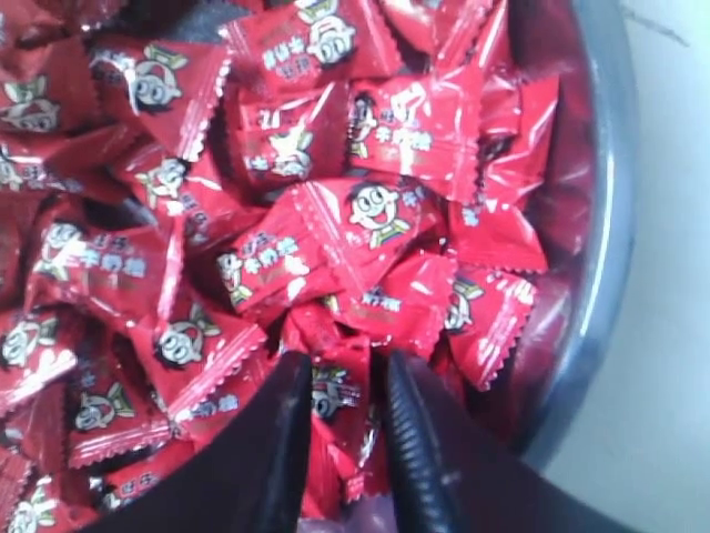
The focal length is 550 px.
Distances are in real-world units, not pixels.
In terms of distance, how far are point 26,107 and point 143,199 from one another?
0.034 m

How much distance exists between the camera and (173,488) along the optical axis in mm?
68

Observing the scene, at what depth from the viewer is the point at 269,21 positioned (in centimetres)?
13.4

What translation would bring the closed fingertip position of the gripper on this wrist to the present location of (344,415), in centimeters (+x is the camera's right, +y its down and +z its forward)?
(-0.2, 1.0, 1.4)

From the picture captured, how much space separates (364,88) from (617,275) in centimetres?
7.1

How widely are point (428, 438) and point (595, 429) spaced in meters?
0.098

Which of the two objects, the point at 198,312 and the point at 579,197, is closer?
the point at 579,197

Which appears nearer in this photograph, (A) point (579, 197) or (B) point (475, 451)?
(B) point (475, 451)

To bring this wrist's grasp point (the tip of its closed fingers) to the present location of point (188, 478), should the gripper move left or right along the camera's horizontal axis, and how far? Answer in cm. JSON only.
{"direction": "left", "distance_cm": 2.0}

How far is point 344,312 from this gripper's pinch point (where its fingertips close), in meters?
0.023

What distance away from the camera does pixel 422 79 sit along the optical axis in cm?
12.7

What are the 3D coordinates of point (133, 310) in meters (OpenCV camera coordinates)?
(-0.053, 0.016, 0.132)

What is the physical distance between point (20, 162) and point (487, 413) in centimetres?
12.6

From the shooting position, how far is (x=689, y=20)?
0.141 meters

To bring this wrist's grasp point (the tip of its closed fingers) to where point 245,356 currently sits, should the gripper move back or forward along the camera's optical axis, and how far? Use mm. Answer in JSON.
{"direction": "forward", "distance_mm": 21}

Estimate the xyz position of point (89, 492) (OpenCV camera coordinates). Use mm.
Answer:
(-72, 68, 151)

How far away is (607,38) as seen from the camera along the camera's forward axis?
10.8 centimetres

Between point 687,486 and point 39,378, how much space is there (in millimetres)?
174

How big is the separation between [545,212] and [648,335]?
5.5cm

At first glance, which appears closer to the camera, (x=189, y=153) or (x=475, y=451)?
(x=475, y=451)

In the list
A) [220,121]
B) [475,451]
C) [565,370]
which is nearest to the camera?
[475,451]

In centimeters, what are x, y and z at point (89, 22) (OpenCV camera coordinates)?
(-6.2, -5.2, 12.9)

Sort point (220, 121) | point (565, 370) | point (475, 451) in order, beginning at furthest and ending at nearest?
point (220, 121) → point (565, 370) → point (475, 451)

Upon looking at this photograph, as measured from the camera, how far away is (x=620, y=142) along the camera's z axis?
0.110 metres

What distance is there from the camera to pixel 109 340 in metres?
0.146

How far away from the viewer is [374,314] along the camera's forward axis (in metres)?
0.135

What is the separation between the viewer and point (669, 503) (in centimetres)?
15.9
